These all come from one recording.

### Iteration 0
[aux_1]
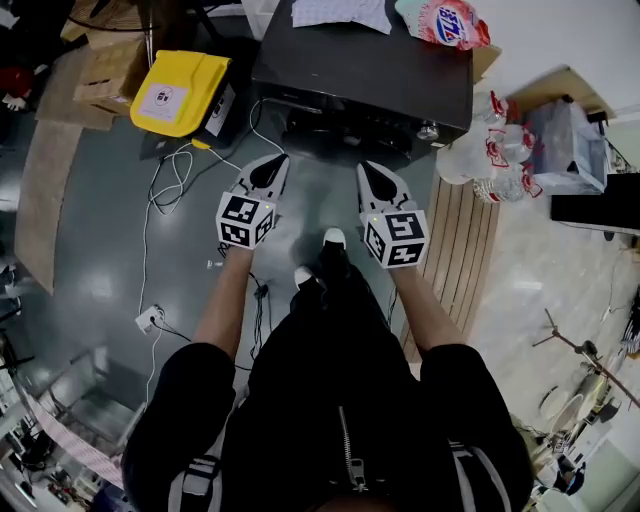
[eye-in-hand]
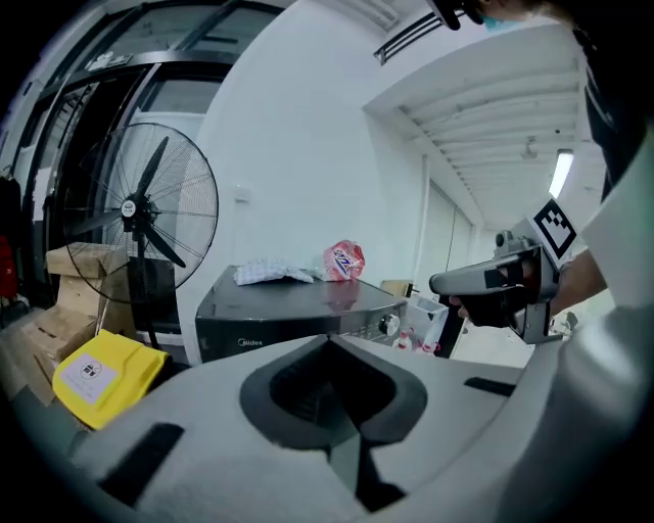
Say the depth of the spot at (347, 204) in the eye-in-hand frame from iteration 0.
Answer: about 48.6 in

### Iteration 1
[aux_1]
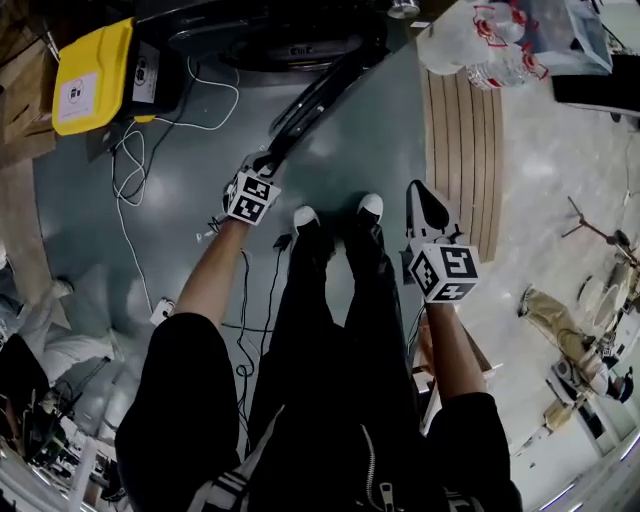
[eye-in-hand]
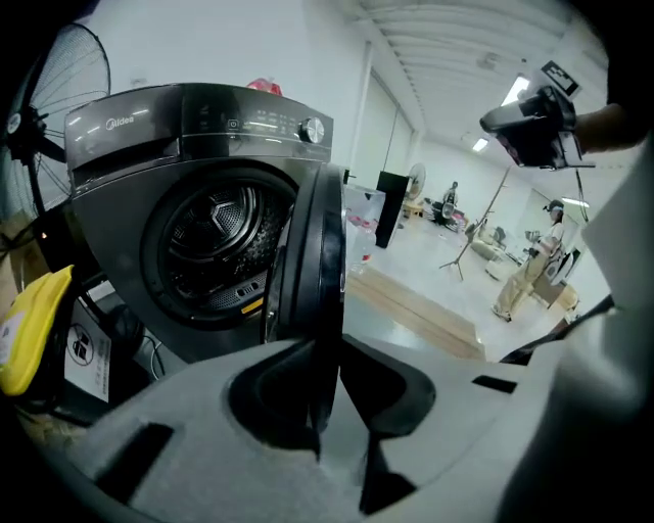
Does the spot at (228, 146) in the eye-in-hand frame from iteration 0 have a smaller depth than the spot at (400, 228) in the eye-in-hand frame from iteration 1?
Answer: yes
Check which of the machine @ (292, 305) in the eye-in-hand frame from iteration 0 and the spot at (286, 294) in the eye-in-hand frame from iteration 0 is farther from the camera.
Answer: the spot at (286, 294) in the eye-in-hand frame from iteration 0
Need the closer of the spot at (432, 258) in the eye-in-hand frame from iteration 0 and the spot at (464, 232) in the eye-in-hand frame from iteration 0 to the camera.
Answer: the spot at (432, 258) in the eye-in-hand frame from iteration 0
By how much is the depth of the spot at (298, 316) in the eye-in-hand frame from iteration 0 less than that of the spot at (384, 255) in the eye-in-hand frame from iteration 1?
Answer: 69.3 in
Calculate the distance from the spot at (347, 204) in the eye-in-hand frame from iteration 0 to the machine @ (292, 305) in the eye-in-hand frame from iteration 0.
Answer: about 42.6 in
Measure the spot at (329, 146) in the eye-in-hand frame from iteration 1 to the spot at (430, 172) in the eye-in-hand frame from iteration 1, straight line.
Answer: about 219.8 in
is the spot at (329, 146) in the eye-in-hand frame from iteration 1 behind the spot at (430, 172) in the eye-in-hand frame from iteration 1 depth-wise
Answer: no
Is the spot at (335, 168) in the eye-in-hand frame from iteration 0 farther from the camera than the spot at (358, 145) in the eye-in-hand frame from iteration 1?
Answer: no
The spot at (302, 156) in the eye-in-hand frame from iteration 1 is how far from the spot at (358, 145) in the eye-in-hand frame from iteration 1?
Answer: about 82.8 in
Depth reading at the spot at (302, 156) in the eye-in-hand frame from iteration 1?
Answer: about 13.7 in
